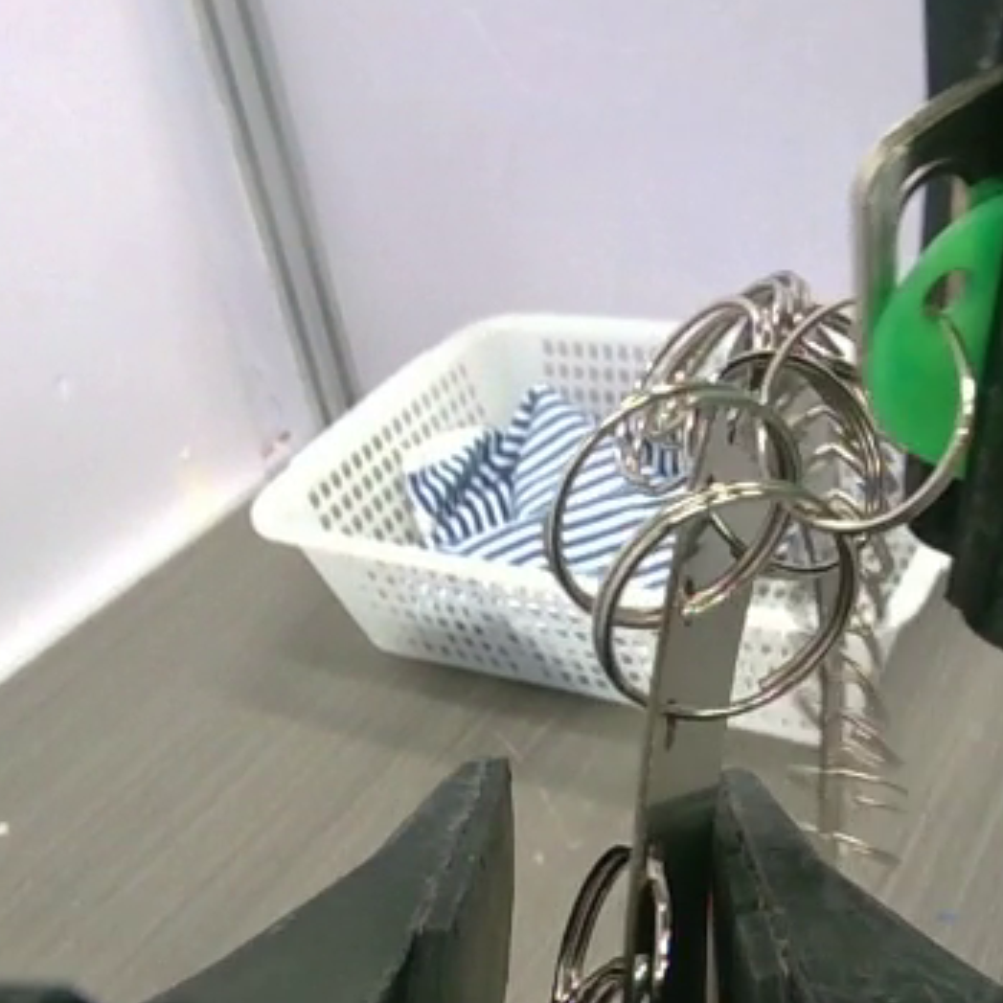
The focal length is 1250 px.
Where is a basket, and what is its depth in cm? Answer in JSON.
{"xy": [455, 610], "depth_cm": 61.4}
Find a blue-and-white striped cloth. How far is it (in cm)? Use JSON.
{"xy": [490, 472], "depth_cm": 74.2}
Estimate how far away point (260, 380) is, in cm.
89.4
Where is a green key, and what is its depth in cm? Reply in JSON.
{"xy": [955, 277], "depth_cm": 9.3}
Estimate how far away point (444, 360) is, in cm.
75.7
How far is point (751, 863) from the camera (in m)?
0.107
